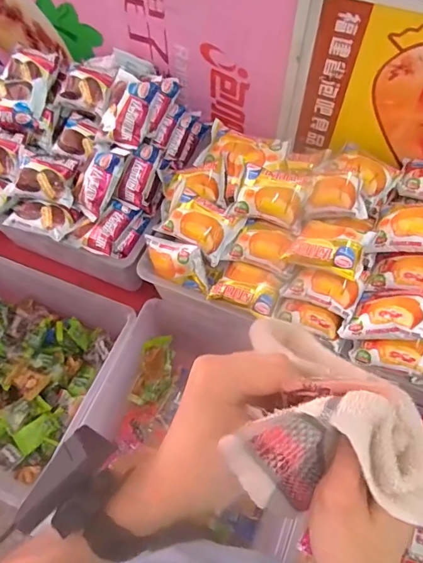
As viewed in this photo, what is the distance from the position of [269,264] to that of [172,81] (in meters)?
0.290

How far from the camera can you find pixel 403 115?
22.70 inches

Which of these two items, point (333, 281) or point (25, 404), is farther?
point (25, 404)

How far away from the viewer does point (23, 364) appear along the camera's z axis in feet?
2.301

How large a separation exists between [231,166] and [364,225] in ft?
0.630

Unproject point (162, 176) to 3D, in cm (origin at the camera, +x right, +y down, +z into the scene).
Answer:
(-7.0, -15.0, 62.5)

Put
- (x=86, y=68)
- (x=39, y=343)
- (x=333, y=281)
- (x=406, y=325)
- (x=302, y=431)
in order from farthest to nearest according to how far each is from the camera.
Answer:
(x=39, y=343) → (x=86, y=68) → (x=333, y=281) → (x=406, y=325) → (x=302, y=431)

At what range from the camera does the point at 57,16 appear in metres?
0.640

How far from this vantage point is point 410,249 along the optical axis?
0.516 m

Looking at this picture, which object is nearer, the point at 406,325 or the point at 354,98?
the point at 406,325

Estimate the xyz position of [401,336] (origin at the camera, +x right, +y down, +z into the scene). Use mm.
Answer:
(206, 60, 477)

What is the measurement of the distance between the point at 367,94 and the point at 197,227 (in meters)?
0.275

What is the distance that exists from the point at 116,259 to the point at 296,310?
10.07 inches

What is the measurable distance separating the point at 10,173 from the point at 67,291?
240 millimetres

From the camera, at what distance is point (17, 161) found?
62.4 cm

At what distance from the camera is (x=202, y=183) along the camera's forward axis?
588mm

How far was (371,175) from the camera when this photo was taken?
558 millimetres

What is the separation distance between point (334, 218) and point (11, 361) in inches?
21.19

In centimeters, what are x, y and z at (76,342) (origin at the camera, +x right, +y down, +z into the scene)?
(-22.4, 10.2, 73.0)

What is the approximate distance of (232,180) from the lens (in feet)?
1.949

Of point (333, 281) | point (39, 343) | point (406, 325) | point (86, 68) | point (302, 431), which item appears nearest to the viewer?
point (302, 431)

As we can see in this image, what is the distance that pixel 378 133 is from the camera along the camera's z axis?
594 mm

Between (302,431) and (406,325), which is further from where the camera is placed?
(406,325)
